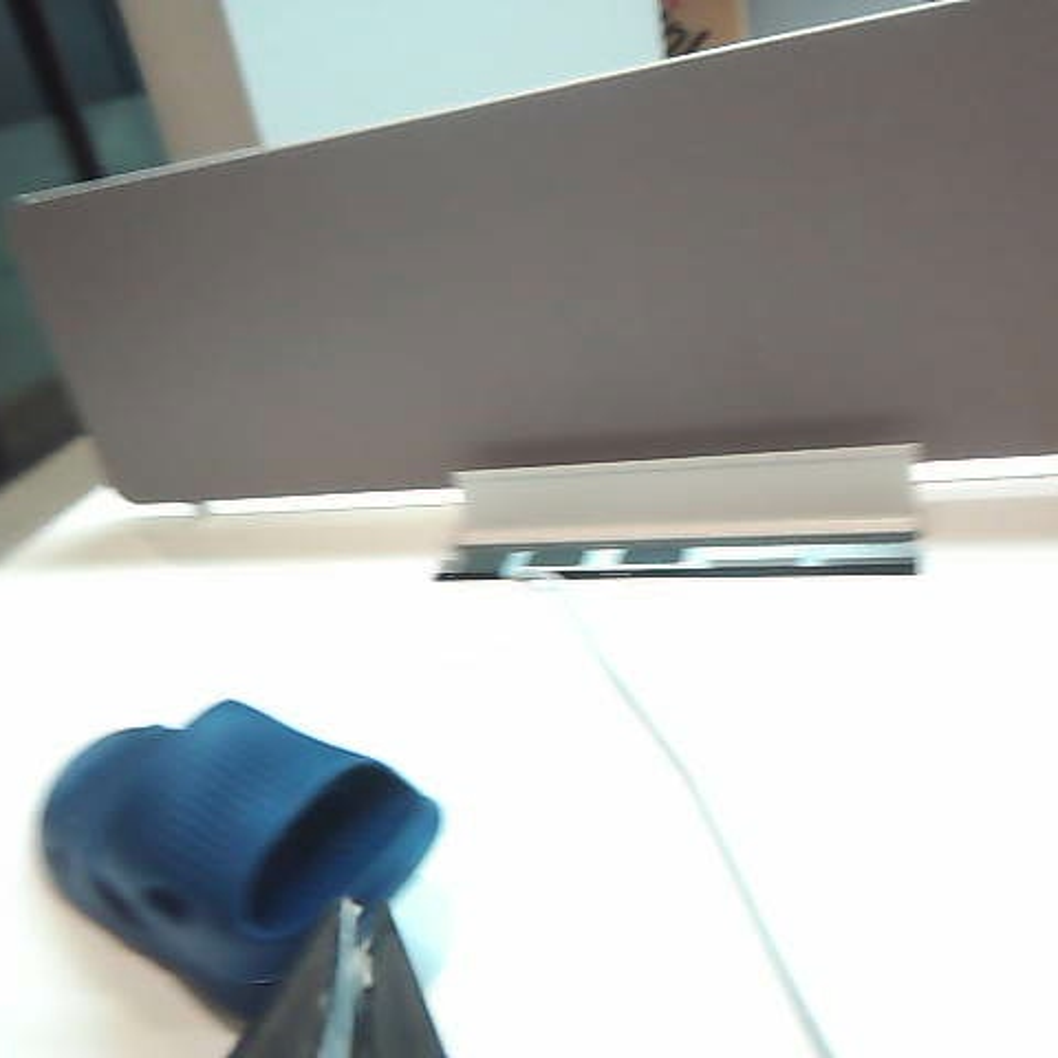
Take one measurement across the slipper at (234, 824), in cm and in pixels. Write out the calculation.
Actual span ~ 14.3 cm
Opposite edges: (147, 954), (298, 731)
Span in the image = sqrt((298 - 147)**2 + (954 - 731)**2) = 269 px
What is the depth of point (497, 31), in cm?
211.2
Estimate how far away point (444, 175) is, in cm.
77.6
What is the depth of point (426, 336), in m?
0.859
